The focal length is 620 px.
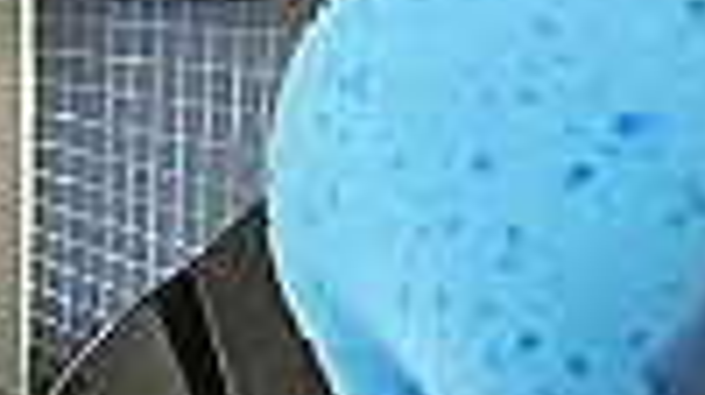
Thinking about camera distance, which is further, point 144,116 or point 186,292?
point 144,116

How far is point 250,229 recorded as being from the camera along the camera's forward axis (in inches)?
21.68

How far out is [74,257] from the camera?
3.606 ft

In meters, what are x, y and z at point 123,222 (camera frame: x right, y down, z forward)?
(-0.360, 0.038, 1.013)

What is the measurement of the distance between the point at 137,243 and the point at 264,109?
1.116ft

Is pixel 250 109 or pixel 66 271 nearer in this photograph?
pixel 250 109

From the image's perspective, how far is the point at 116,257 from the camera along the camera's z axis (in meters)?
1.035

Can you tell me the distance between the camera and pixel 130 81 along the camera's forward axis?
964 mm

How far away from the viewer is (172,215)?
3.108 feet

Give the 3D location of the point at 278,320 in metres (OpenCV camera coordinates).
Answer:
(-0.059, 0.100, 0.512)

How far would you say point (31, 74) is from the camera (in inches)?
44.10

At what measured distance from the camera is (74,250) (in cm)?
109.7

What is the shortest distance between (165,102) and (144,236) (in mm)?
215

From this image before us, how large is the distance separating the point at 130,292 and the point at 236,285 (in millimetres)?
538

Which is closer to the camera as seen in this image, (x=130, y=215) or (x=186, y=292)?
(x=186, y=292)

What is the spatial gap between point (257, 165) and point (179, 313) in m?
0.307

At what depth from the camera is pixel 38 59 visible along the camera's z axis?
109.5cm

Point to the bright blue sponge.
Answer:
(553, 165)
